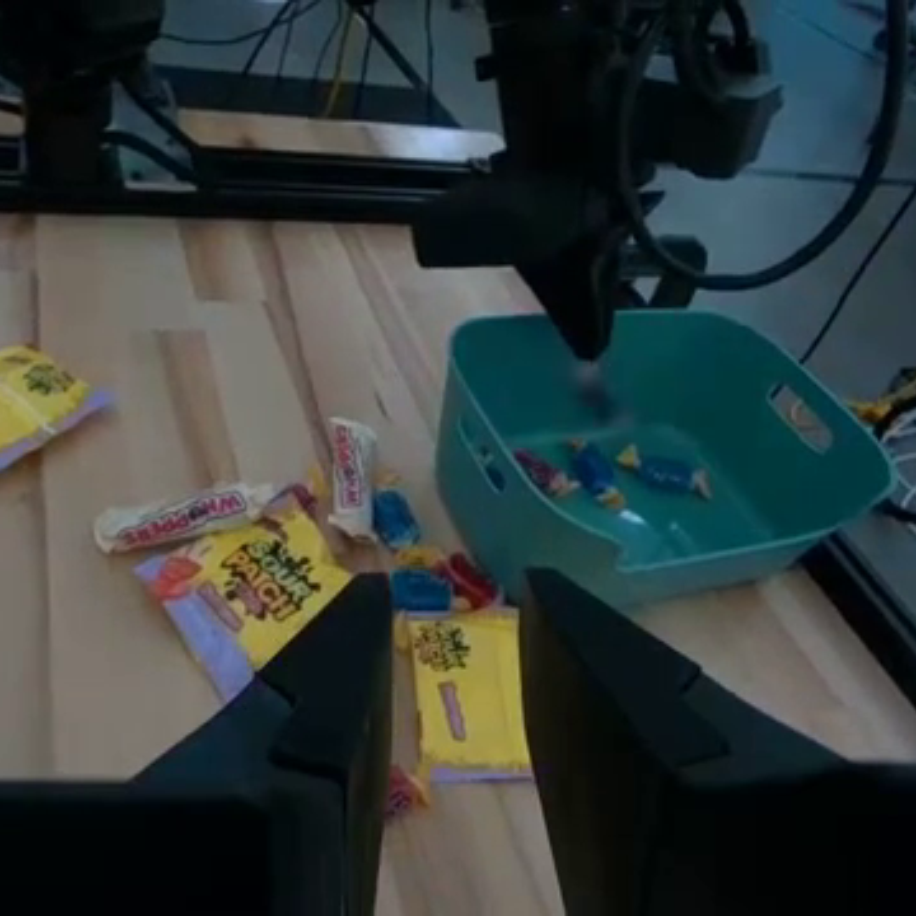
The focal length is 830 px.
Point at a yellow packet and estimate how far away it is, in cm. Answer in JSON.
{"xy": [6, 398], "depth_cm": 40.2}
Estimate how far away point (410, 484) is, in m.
0.434
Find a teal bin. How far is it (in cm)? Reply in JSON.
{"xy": [723, 405], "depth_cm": 48.0}
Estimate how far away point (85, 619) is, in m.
0.340
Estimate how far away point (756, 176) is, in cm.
327.9
